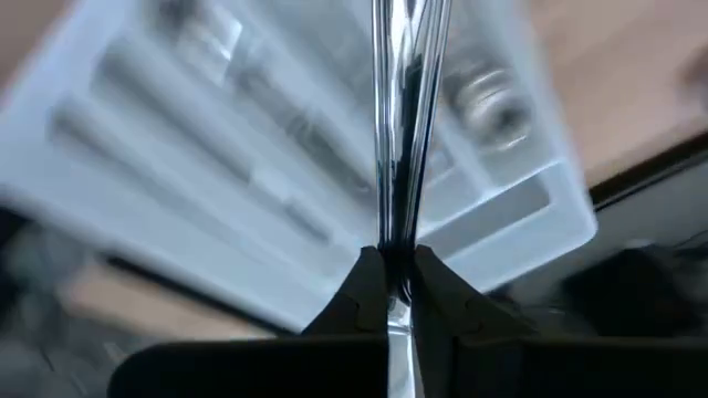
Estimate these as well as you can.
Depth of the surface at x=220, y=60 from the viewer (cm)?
22.1
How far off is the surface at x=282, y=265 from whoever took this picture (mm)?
336
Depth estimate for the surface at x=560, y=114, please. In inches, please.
11.6
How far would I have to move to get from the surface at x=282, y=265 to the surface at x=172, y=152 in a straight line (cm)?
14.1
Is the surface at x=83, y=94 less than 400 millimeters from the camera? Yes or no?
Yes
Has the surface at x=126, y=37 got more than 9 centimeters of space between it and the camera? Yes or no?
Yes
